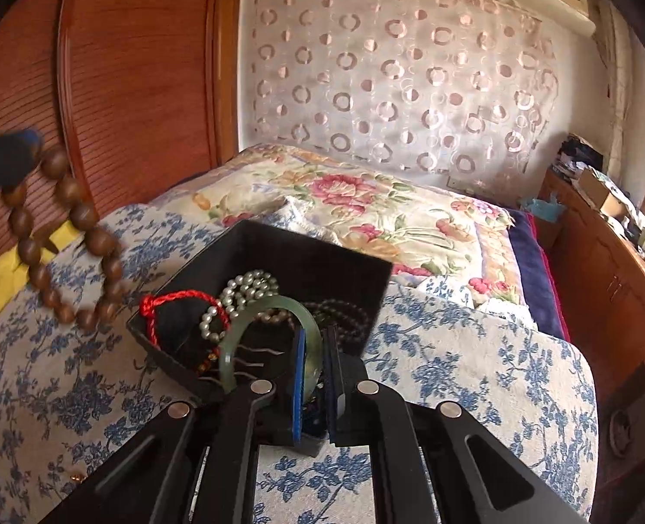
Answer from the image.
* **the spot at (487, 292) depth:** 25.5 inches
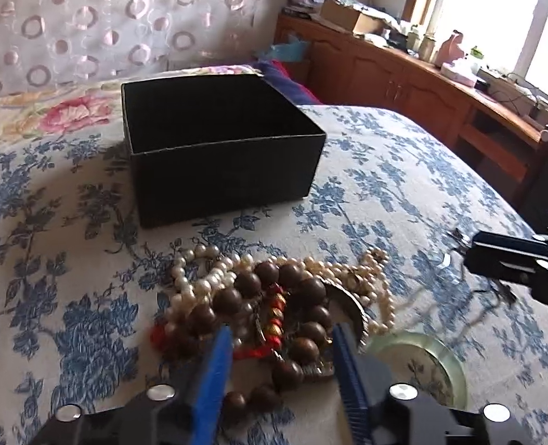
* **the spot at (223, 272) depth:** 6.5 inches
